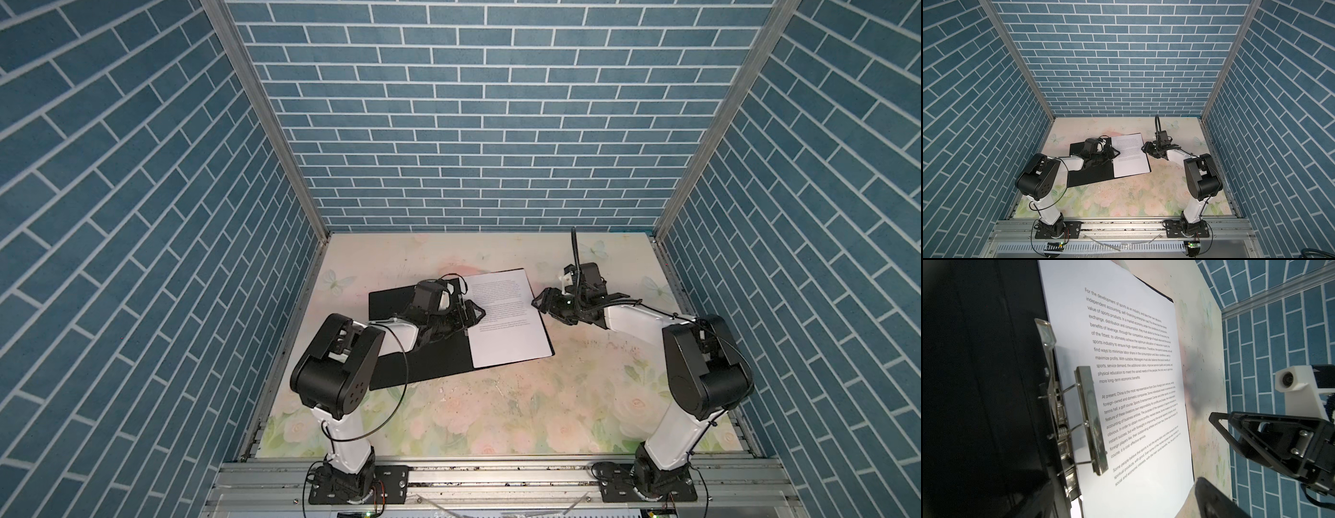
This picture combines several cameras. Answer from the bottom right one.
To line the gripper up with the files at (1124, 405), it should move 0.2cm to the right and 1.4cm up.
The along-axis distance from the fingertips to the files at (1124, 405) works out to 7.3cm.
